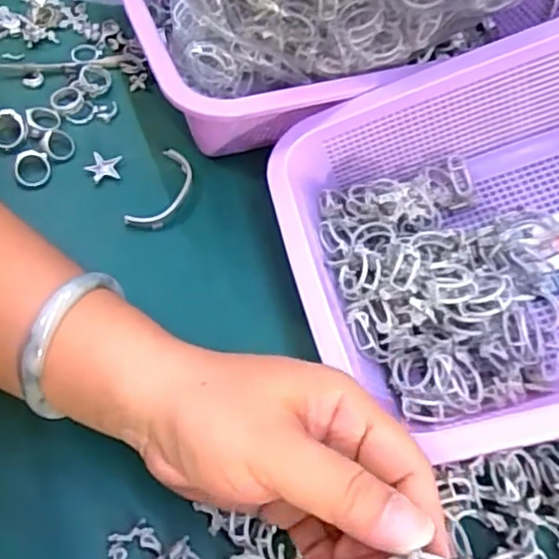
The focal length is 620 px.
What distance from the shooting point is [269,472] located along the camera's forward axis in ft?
0.729

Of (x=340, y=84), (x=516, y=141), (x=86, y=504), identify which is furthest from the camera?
(x=516, y=141)

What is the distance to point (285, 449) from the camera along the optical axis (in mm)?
224

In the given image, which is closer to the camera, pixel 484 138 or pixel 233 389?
pixel 233 389

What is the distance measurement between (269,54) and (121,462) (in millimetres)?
246

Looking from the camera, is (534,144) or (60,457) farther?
(534,144)

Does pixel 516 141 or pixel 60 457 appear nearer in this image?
pixel 60 457

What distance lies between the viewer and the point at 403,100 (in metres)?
0.358

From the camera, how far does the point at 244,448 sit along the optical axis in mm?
224

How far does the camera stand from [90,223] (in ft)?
1.237

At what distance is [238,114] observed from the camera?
1.110 feet

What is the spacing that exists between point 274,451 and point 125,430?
6.8 centimetres

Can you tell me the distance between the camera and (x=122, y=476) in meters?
0.314

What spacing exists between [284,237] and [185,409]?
0.146m

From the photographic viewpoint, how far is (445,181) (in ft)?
1.312

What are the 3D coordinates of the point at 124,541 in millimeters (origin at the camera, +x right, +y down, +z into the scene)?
(-72, 117, 291)

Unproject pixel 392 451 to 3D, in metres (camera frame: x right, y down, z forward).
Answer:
(0.038, 0.060, 0.244)

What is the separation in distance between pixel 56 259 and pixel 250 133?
15.8 centimetres

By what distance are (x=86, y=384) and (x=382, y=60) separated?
9.66 inches

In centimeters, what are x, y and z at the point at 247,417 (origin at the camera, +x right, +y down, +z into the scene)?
(-1.3, 4.8, 22.9)

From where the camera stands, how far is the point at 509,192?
396 mm

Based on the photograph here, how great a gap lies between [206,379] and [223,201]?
0.581 ft

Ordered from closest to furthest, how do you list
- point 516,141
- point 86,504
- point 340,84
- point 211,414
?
point 211,414 → point 86,504 → point 340,84 → point 516,141
